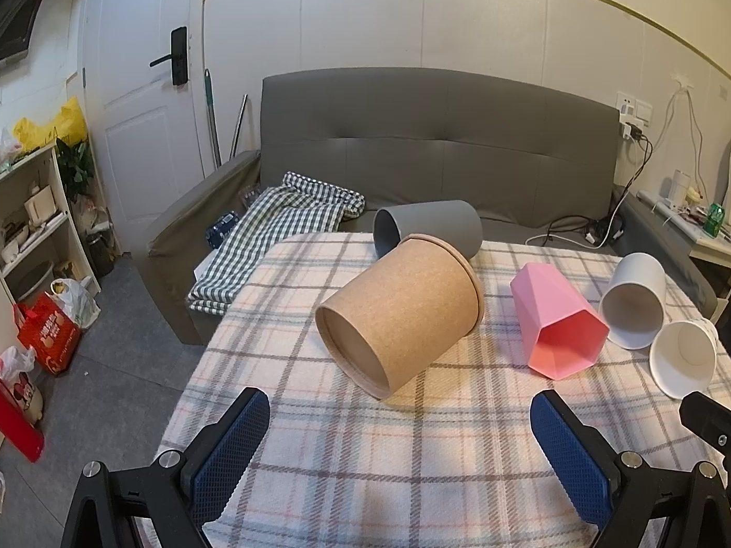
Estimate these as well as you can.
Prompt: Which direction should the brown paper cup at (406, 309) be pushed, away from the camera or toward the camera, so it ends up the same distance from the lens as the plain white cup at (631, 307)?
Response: away from the camera

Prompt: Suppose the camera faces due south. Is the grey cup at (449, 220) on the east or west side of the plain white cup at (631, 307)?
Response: east

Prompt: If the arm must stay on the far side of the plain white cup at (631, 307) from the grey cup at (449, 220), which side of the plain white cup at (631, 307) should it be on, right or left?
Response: right

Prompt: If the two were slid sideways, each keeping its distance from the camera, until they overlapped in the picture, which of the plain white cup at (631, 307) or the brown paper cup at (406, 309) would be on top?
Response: the brown paper cup

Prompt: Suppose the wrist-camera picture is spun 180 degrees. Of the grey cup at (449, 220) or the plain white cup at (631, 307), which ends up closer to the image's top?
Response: the plain white cup

